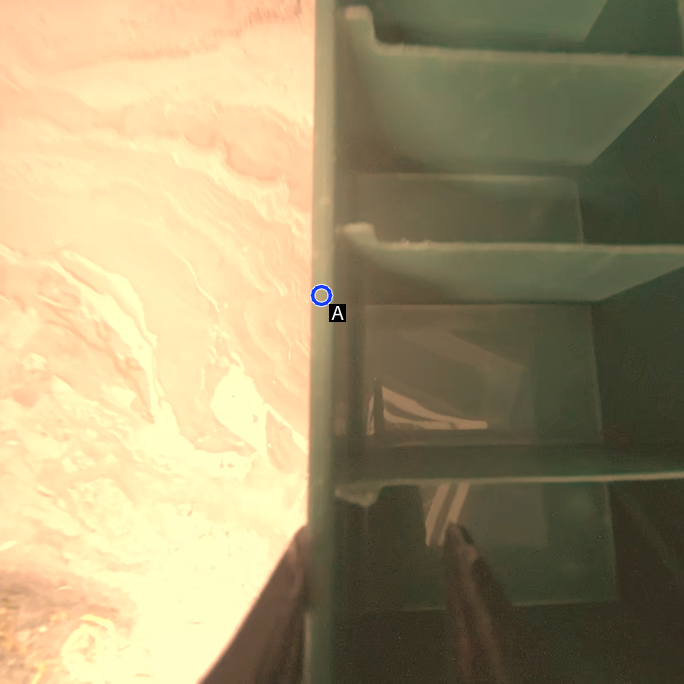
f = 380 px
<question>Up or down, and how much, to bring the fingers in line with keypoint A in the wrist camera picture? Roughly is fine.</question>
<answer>57 mm up</answer>
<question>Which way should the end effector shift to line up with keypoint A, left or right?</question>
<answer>Left</answer>
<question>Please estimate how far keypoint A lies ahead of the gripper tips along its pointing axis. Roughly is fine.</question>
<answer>15 mm</answer>
